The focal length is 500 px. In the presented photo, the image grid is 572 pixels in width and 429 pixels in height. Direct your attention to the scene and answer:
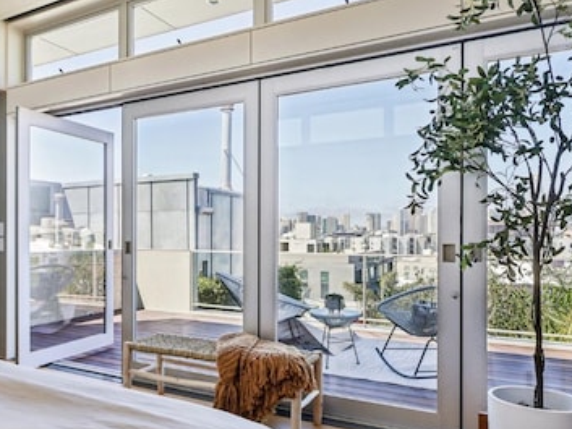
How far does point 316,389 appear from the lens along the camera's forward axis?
2.91 metres

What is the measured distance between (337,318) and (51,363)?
2467mm

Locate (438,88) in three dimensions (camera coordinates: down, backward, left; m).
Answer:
(-0.65, -2.82, -0.76)

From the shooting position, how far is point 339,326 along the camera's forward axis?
10.5ft

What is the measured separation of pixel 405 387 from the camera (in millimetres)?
3014

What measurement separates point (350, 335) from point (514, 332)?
0.86 meters

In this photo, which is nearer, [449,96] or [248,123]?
[449,96]

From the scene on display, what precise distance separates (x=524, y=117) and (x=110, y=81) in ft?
8.92

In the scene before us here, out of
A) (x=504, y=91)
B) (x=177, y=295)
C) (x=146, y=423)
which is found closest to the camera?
(x=146, y=423)

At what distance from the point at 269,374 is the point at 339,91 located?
67.6 inches

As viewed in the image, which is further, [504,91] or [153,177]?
[153,177]

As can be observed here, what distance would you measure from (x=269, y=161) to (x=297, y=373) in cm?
134

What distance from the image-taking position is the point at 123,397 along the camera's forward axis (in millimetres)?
1440

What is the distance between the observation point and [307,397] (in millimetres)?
2902

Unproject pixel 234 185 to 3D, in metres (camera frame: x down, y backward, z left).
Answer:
(-0.20, -3.46, 0.37)

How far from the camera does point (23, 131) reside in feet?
12.2

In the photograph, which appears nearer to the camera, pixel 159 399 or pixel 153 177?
pixel 159 399

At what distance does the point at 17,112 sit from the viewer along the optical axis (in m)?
3.77

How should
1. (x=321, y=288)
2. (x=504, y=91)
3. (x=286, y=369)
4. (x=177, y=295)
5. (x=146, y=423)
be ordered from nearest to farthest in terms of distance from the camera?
(x=146, y=423), (x=504, y=91), (x=286, y=369), (x=321, y=288), (x=177, y=295)

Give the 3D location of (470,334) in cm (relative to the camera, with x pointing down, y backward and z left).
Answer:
(64, -282, -95)

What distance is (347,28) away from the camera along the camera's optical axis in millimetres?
2977

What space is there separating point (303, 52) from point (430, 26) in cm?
69

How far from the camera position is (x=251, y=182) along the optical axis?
3.32 meters
